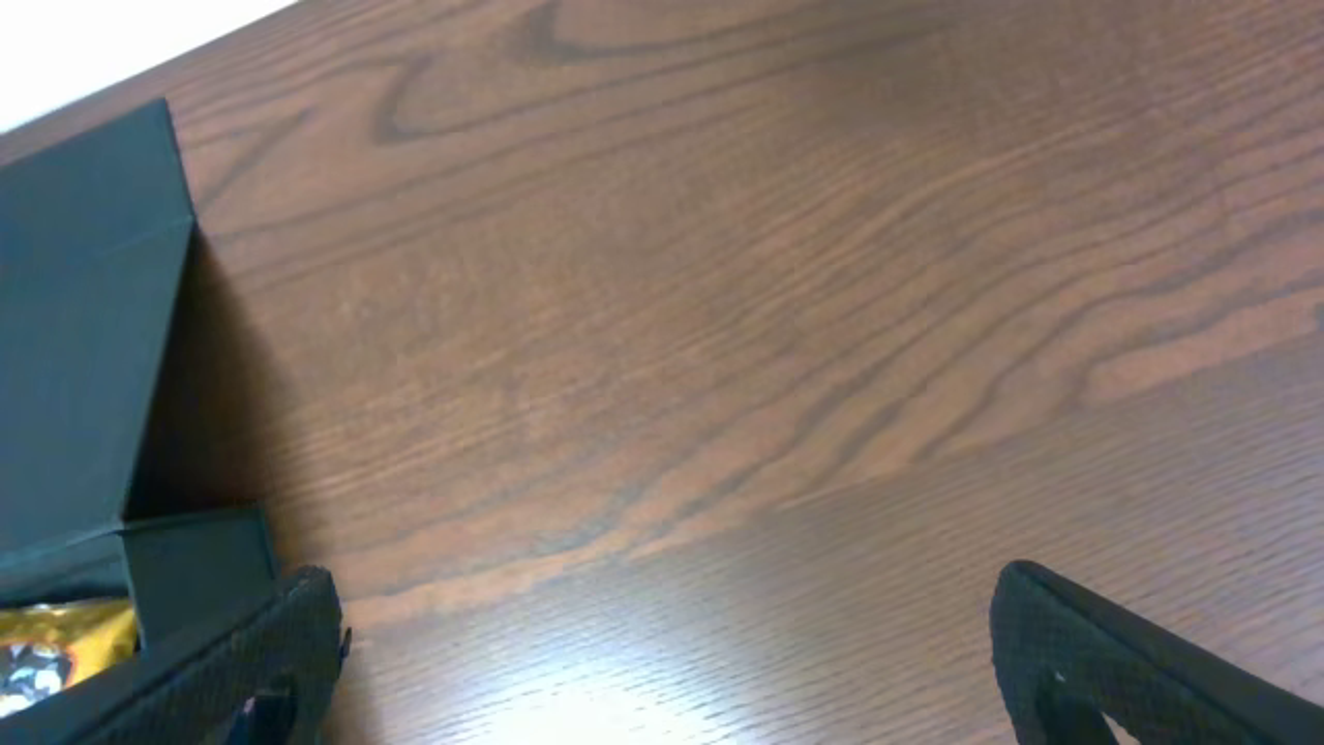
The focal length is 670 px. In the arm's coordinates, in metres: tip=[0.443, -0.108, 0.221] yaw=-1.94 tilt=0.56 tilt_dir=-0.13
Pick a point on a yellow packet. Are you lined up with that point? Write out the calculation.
Yellow packet: pixel (63, 640)
Spot straight below the gripper: (728, 496)
Offset right in the picture ~ -0.329 m
Offset up in the picture ~ -0.077 m
Picture right, in the arm's axes = (cos(yaw), sin(yaw)) = (cos(-1.94), sin(-1.94)) = (-0.361, -0.933)
Picture up, in the arm's axes = (-sin(yaw), cos(yaw)) = (0.933, -0.361)
Move = offset right * picture right + offset up * picture up = -0.329 * (-0.361, -0.933) + (-0.077) * (0.933, -0.361) = (0.047, 0.335) m
Goal = tip + move = (0.443, -0.108) + (0.047, 0.335) = (0.490, 0.227) m
Length of the move = sqrt(0.047**2 + 0.335**2) = 0.338 m
Lined up (within 0.02 m)? 0.338 >= 0.02, so no
